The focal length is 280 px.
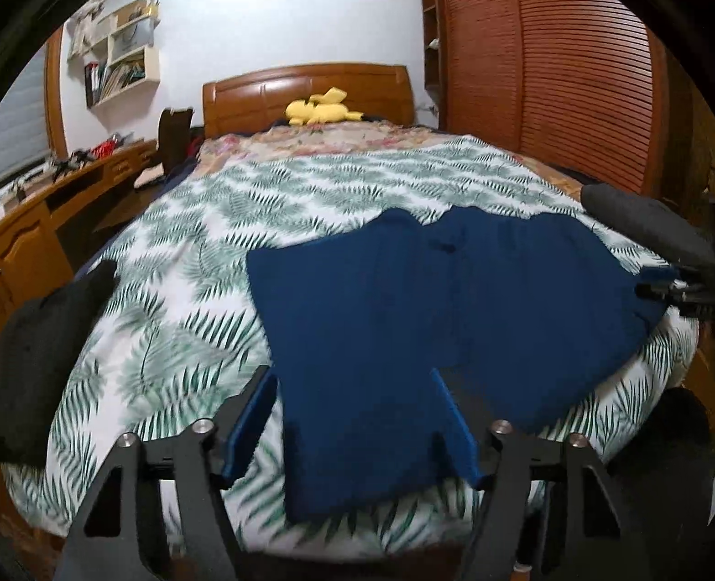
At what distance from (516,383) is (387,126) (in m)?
1.499

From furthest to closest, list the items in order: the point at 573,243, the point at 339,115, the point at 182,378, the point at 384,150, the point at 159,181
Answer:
the point at 339,115, the point at 159,181, the point at 384,150, the point at 573,243, the point at 182,378

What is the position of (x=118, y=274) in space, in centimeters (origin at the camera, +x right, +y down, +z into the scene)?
(-36.8, -3.0, 31.9)

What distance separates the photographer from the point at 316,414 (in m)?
0.139

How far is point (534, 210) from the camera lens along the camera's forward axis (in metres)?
0.447

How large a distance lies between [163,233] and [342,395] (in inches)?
18.57

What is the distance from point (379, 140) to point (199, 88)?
1232 mm

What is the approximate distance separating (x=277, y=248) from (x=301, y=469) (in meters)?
0.245

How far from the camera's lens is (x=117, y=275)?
317mm

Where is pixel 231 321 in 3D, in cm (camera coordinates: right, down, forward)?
(-10.9, 2.6, 22.7)

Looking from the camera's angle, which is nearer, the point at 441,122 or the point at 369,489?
the point at 369,489

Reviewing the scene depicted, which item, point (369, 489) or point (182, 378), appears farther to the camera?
point (182, 378)

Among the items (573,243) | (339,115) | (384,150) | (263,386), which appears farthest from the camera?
(339,115)

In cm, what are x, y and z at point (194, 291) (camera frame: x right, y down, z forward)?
(-17.7, -0.1, 27.0)

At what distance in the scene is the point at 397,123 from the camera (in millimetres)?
1575

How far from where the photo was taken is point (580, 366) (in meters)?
0.150

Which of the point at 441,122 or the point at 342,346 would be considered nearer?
the point at 342,346

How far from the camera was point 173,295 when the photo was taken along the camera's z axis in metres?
0.261

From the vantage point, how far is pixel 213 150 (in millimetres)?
1106

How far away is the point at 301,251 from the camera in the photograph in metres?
0.294

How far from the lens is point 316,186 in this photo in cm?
54.9

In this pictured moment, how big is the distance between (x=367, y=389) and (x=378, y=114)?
5.917 feet

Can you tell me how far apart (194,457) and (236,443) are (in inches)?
0.55
